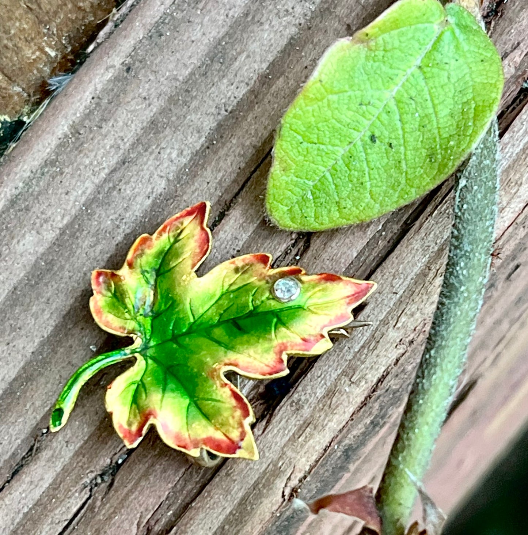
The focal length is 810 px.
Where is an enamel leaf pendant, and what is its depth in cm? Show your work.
Position in the image: (202, 336)
Endpoints: (53, 411), (371, 282)
Apparent span = √((371 − 53)² + (411 − 282)²) = 343 px
Actual span ≈ 4.0 cm
Distance from the camera = focal length × actual span ÷ apparent span = 810 × 4.0 ÷ 343 = 9.4 cm
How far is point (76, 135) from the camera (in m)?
0.097
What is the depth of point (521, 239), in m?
0.108
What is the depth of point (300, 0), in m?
0.099
